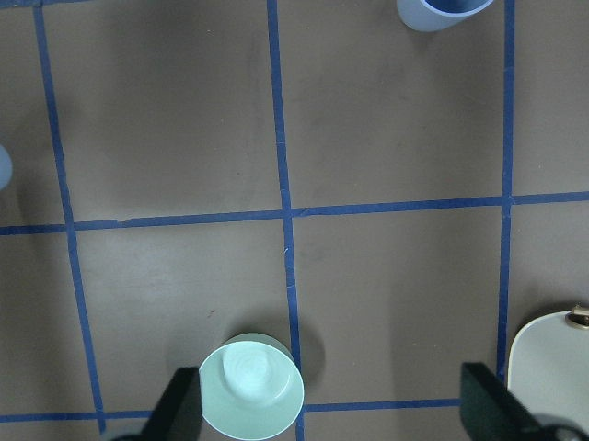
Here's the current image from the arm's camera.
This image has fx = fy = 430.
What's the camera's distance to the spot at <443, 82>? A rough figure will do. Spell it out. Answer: four hundred thirty-nine millimetres
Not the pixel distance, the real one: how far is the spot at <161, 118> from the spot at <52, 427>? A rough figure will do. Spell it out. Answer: four hundred ten millimetres
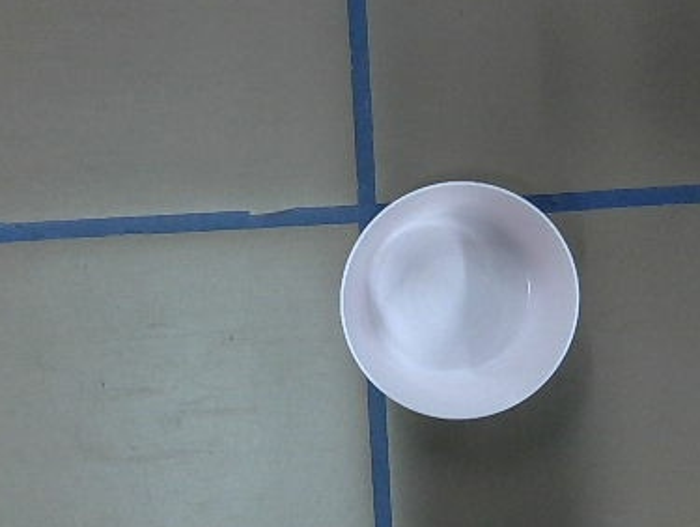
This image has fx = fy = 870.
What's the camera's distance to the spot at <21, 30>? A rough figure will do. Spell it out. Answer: four hundred sixty-eight millimetres
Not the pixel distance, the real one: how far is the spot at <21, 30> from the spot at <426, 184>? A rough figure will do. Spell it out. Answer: two hundred twenty-eight millimetres
